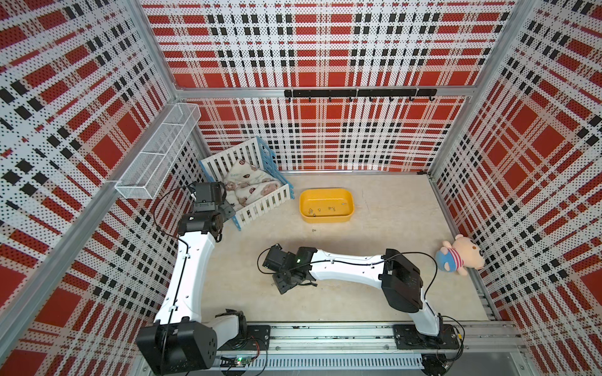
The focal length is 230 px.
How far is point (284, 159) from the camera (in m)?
1.24
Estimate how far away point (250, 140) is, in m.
1.11
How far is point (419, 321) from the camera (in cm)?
62.3
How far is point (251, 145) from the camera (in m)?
1.11
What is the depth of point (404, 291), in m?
0.48
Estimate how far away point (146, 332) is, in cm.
37.5
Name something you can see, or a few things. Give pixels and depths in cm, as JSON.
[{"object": "yellow plastic storage box", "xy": [317, 205], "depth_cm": 108.9}]
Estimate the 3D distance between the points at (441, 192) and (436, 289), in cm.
80.1
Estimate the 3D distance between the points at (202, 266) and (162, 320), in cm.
10.8
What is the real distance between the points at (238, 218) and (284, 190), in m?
0.23
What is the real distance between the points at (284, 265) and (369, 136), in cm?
78.3
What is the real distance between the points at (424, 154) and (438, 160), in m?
0.08
